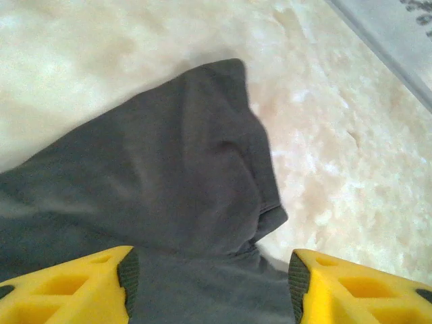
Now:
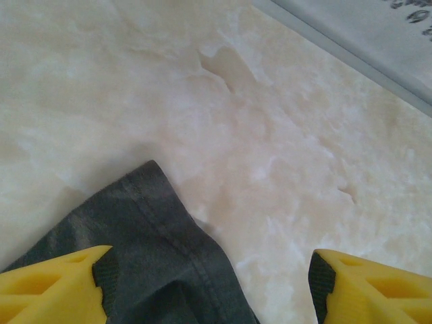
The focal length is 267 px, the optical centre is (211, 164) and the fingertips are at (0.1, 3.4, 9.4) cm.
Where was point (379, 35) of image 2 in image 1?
[395, 32]
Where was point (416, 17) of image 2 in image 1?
[423, 19]
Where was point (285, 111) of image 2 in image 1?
[320, 63]
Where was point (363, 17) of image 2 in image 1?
[385, 15]
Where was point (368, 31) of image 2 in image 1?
[387, 28]
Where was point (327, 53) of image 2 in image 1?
[355, 35]
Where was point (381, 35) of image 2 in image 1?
[396, 32]
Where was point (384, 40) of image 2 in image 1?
[398, 37]
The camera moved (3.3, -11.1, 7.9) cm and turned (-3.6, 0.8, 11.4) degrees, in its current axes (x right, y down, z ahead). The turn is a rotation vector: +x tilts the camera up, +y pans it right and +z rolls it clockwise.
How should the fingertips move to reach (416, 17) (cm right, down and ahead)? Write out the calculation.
Same point in image 1: (423, 19)
Lens distortion: small
Corrected for the turn = (423, 19) rotated by (3.6, -0.8, -11.4) degrees = (390, -42)
Shift in y = -42 − 17 = -59 px
Pixels from centre = -42 − 164 = -206 px
Depth = (focal length × move down − pixels from centre × move ahead) / shift = (267 × (-11.1) − (-206) × 7.9) / (-59) = (-2963.7 − (-1627.4)) / (-59) = -1336.3 / (-59) = 22.6 cm
Right of the camera ≈ 17.6 cm
Down from the camera ≈ -12.7 cm
Offset = (right, down, depth) − fingertips = (17.6, -12.7, 22.6) − (0.1, 3.4, 9.4) = (17.5, -16.1, 13.2) cm
If I closed now, would that point be between the fingertips? no
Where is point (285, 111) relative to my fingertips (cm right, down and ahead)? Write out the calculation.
Same point in image 1: (320, 63)
Lens distortion: small
Corrected for the turn = (320, 63) rotated by (3.6, -0.8, -11.4) degrees = (294, 24)
Shift in y = 24 − 111 = -87 px
Pixels from centre = 24 − 164 = -140 px
Depth = (focal length × move down − pixels from centre × move ahead) / shift = (267 × (-11.1) − (-140) × 7.9) / (-87) = (-2963.7 − (-1106)) / (-87) = -1857.7 / (-87) = 21.4 cm
Right of the camera = (x − centre x) × depth / focal length = (285 − 211) × 21.4 / 267 = 5.9 cm
Down from the camera = (y − centre y) × depth / focal length = (111 − 164) × 21.4 / 267 = -4.2 cm
Offset = (right, down, depth) − fingertips = (5.9, -4.2, 21.4) − (0.1, 3.4, 9.4) = (5.8, -7.6, 12.0) cm
If I closed now, would that point be between the fingertips? no
